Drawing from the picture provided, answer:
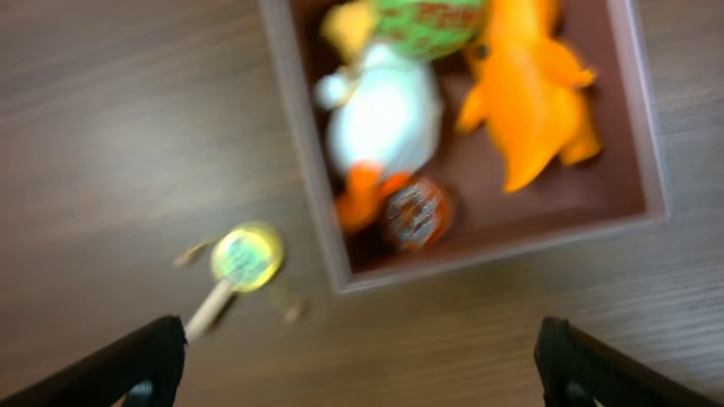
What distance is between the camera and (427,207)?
265 mm

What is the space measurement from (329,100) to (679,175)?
0.280 metres

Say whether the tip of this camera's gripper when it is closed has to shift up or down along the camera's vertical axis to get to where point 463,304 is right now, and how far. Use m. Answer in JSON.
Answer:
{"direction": "down", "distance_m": 0.048}

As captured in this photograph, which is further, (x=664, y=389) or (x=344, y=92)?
(x=344, y=92)

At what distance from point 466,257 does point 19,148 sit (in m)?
0.376

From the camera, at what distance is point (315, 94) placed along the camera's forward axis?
23.4cm

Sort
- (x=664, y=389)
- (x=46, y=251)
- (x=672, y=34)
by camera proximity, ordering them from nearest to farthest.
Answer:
(x=664, y=389) < (x=672, y=34) < (x=46, y=251)

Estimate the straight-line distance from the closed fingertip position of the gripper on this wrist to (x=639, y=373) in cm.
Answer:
5.9

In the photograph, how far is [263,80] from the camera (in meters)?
0.298

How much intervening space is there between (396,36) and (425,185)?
0.102 metres

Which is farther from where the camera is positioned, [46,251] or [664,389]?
[46,251]

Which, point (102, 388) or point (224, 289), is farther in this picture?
point (224, 289)

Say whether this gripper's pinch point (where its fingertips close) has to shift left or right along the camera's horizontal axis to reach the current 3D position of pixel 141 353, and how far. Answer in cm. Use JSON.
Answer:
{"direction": "left", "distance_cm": 4.6}

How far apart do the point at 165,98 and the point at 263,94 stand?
8.2 centimetres

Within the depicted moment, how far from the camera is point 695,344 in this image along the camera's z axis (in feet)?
0.963

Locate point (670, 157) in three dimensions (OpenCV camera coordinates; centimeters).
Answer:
(24.3, -3.7, 28.7)

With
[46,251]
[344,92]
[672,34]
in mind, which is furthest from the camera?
[46,251]

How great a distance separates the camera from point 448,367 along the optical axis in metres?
0.304

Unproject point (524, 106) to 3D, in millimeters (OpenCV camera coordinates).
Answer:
(103, -63, 235)

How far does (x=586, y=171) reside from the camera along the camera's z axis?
26.7 cm

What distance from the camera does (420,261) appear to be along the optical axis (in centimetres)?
23.1

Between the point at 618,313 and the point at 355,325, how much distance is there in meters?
0.214

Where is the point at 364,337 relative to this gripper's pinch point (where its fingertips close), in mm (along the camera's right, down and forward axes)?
(2, 77, 210)

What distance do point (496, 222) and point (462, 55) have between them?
0.135m

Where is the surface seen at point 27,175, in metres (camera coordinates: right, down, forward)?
(-0.288, -0.025, 0.312)

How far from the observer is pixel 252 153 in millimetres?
302

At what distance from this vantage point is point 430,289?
30.1 cm
